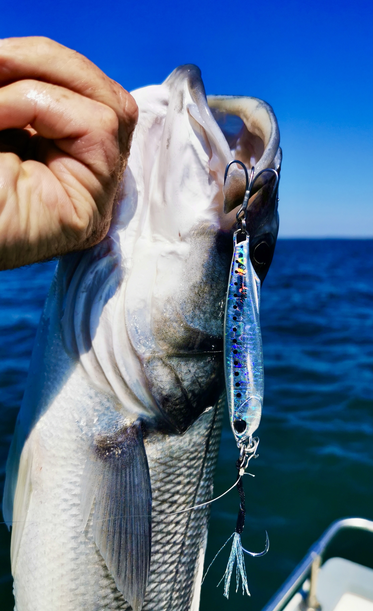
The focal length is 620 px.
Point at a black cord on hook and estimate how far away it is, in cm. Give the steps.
Pixel: (241, 503)
Opposite edges: (238, 458), (241, 534)
Span in pixels = sqrt((241 - 238)^2 + (534 - 458)^2) = 76 px
Physical span ≈ 2.6 cm
Distance from the camera = focal length * physical span / span in pixels = 620 * 2.6 / 76 = 21.2 cm
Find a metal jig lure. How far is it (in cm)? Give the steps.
Pixel: (244, 364)
Opposite edges: (244, 165), (247, 593)
Span in pixels = sqrt((247 - 244)^2 + (593 - 165)^2) = 428 px
Physical span ≈ 14.4 cm
Distance from the camera = focal length * physical span / span in pixels = 620 * 14.4 / 428 = 20.9 cm
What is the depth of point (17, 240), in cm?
17.1
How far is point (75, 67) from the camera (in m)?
0.173
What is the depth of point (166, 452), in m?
0.231
